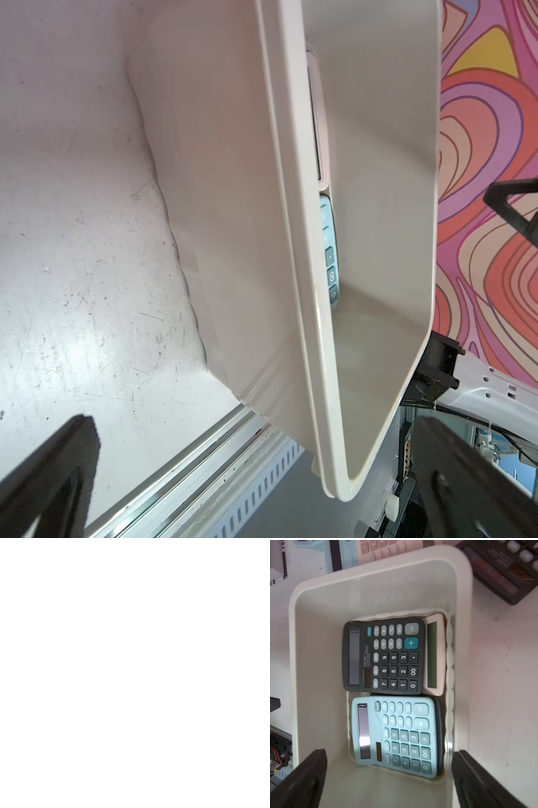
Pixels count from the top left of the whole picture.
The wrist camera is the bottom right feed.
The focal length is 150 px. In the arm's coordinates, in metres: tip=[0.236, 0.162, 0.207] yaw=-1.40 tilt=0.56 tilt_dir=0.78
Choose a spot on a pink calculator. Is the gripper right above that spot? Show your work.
Pink calculator: at (436, 656)
Spot straight below the gripper: (425, 707)
Gap right in the picture ≈ 0.014 m
Gap up in the picture ≈ 0.076 m
Picture right, in the arm's axes = (cos(yaw), sin(yaw)) = (cos(-1.40), sin(-1.40)) = (0.170, -0.985)
Picture up, in the arm's axes = (-sin(yaw), cos(yaw)) = (0.985, 0.170)
Move = gap right × picture right + gap up × picture up = 0.014 × (0.170, -0.985) + 0.076 × (0.985, 0.170) = (0.077, -0.001) m
New position = tip + move = (0.236, 0.162) + (0.077, -0.001) = (0.313, 0.161) m
Length of the move = √(0.077² + (-0.001)²) = 0.077 m
Lined up (within 0.02 m)? 0.077 ≥ 0.02, so no
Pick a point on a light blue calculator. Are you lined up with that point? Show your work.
Light blue calculator: at (396, 737)
Spot straight below the gripper: (425, 707)
Gap right in the picture ≈ -0.049 m
Gap up in the picture ≈ -0.051 m
Picture right, in the arm's axes = (cos(yaw), sin(yaw)) = (cos(-1.40), sin(-1.40)) = (0.170, -0.985)
Picture up, in the arm's axes = (-sin(yaw), cos(yaw)) = (0.985, 0.170)
Move = gap right × picture right + gap up × picture up = -0.049 × (0.170, -0.985) + (-0.051) × (0.985, 0.170) = (-0.059, 0.040) m
New position = tip + move = (0.236, 0.162) + (-0.059, 0.040) = (0.177, 0.202) m
Length of the move = √((-0.059)² + 0.040²) = 0.071 m
Lined up (within 0.02 m)? 0.071 ≥ 0.02, so no
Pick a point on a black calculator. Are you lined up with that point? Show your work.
Black calculator: at (384, 657)
Spot straight below the gripper: (425, 707)
Gap right in the picture ≈ -0.069 m
Gap up in the picture ≈ 0.076 m
Picture right, in the arm's axes = (cos(yaw), sin(yaw)) = (cos(-1.40), sin(-1.40)) = (0.170, -0.985)
Picture up, in the arm's axes = (-sin(yaw), cos(yaw)) = (0.985, 0.170)
Move = gap right × picture right + gap up × picture up = -0.069 × (0.170, -0.985) + 0.076 × (0.985, 0.170) = (0.063, 0.081) m
New position = tip + move = (0.236, 0.162) + (0.063, 0.081) = (0.299, 0.243) m
Length of the move = √(0.063² + 0.081²) = 0.103 m
Lined up (within 0.02 m)? 0.103 ≥ 0.02, so no
